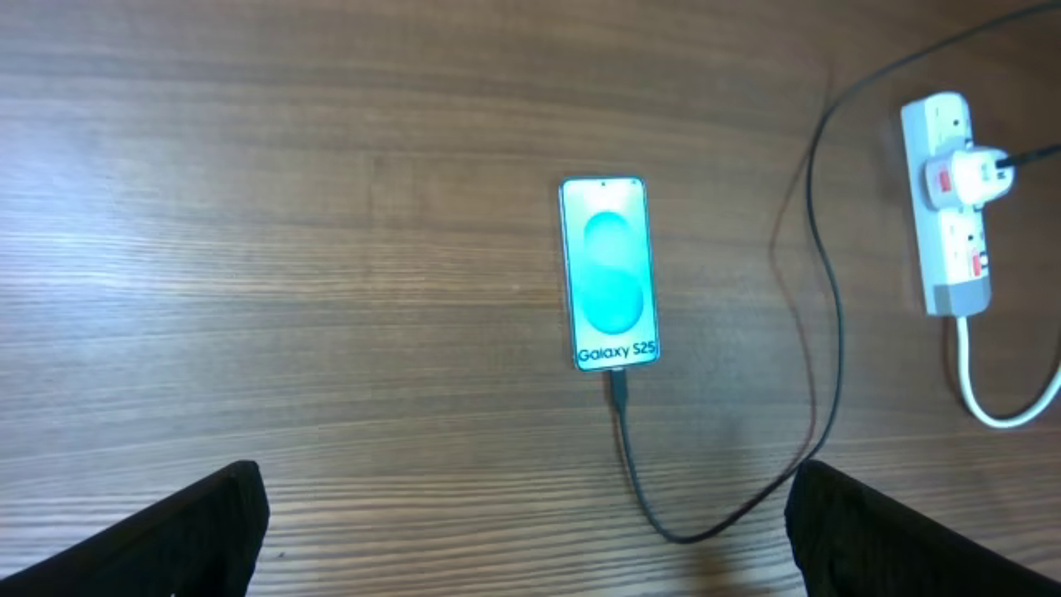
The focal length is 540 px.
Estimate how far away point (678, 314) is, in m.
0.442
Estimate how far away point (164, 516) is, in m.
0.070
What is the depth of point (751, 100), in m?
0.467
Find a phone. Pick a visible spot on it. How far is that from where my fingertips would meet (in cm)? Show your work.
Where the fingertips would meet: at (526, 490), depth ≈ 9.5 cm
Phone: at (602, 201), depth ≈ 41.5 cm
Ahead = object depth - fingertip depth = 41.5 - 9.5 = 32.0 cm
Right of the fingertips ≈ 5.6 cm
Down from the fingertips ≈ -11.0 cm
Straight-line distance = sqrt(ahead^2 + right^2 + down^2) = sqrt(32.0^2 + 5.6^2 + (-11.0)^2) = 34.3 cm
